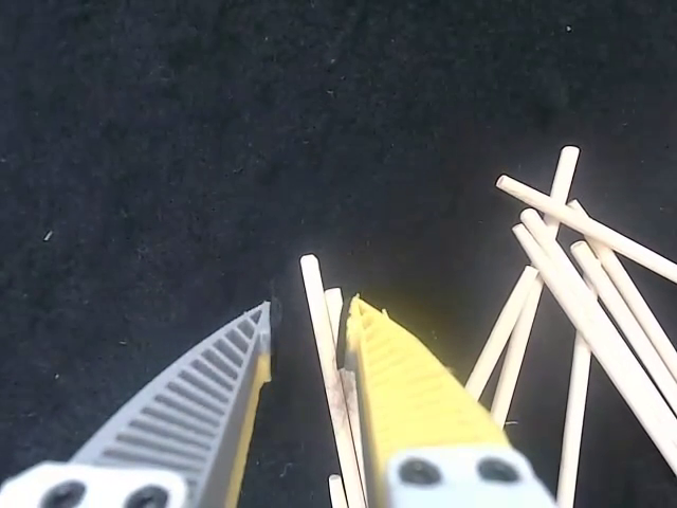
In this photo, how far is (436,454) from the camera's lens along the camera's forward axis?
7.9 cm

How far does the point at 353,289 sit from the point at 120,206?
3.15 inches

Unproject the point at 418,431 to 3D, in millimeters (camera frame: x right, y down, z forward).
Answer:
(16, 33, 86)

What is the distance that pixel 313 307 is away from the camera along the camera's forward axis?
16.0cm

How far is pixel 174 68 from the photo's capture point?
15.5 cm

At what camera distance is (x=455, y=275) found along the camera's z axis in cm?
16.8

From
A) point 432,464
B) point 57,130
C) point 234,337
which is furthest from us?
point 57,130

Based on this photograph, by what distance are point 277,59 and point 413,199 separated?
6.5 centimetres

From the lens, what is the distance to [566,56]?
0.17 metres

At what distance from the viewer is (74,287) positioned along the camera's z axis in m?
0.15

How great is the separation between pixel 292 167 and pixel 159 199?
4.4cm

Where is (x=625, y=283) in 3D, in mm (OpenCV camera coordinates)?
(102, 12, 165)

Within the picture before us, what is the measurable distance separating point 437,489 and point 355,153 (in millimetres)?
113

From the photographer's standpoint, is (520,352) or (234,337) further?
(520,352)

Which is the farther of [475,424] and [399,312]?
[399,312]

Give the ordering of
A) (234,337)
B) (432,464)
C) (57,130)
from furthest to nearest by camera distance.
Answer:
(57,130)
(234,337)
(432,464)

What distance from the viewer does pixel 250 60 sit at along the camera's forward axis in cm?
15.8

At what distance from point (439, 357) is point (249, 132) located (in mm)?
100

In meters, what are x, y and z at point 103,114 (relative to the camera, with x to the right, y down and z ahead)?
(-0.070, -0.042, 0.152)

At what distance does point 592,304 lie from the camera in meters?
0.16

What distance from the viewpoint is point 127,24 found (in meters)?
0.15

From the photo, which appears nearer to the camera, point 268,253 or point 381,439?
point 381,439

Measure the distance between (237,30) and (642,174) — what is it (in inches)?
5.98
